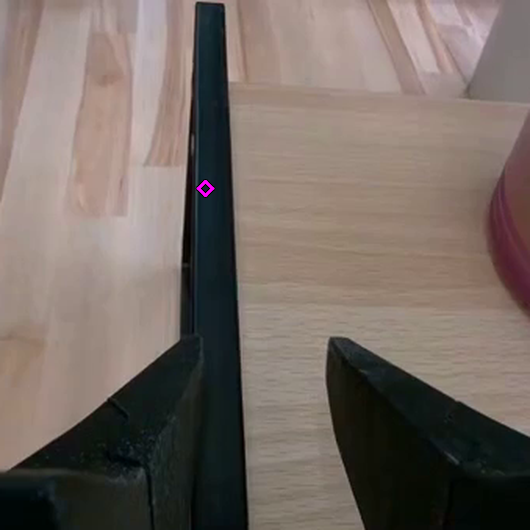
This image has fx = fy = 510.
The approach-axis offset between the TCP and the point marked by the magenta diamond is 47 millimeters.
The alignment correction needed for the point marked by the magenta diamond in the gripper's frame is 17 millimeters left and 30 millimeters up.
